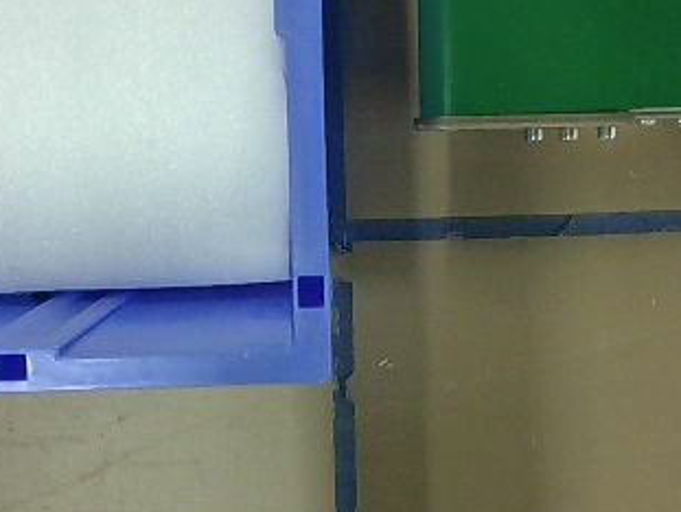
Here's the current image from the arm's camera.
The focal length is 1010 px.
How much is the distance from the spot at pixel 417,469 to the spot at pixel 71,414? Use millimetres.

Around 160 mm.

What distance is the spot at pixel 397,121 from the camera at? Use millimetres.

About 449 mm.

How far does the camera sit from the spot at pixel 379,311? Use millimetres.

459 mm.

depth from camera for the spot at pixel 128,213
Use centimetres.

Somewhere near 43 cm.

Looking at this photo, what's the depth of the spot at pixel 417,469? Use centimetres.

About 47 cm.

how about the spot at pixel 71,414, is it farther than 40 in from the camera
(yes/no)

No.

